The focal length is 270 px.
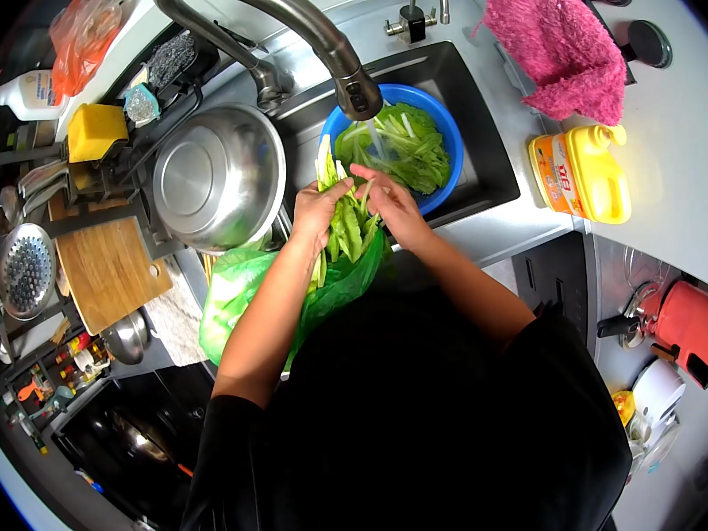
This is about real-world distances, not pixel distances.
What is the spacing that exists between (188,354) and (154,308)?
0.17m

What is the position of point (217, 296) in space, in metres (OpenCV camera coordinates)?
(-0.269, 0.060, 0.487)

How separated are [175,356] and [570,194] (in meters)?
1.04

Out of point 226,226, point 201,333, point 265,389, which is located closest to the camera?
point 265,389

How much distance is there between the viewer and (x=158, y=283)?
0.49 meters

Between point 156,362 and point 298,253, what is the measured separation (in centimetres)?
78.3

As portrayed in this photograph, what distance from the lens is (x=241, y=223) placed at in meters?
0.49

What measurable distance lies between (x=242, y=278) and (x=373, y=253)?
0.24 m

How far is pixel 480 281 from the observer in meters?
0.37

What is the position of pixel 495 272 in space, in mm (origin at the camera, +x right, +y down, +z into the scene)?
(754, 37, 1320)

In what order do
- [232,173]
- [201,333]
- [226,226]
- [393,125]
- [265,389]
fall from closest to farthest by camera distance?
[265,389], [232,173], [226,226], [201,333], [393,125]

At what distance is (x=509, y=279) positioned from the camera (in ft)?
4.25

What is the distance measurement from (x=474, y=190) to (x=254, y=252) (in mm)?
548

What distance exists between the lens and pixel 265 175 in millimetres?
504

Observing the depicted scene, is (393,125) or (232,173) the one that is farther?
(393,125)

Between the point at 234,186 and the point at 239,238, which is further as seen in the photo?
the point at 239,238

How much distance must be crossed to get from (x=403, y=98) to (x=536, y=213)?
0.39m

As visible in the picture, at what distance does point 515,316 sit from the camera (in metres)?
0.32

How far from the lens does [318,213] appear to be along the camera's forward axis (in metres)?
0.39

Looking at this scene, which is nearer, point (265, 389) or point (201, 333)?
point (265, 389)

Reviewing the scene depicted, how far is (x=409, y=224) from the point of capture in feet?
1.24

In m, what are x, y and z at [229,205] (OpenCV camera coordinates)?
(-0.219, -0.105, 0.433)

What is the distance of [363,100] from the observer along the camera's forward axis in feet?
0.75
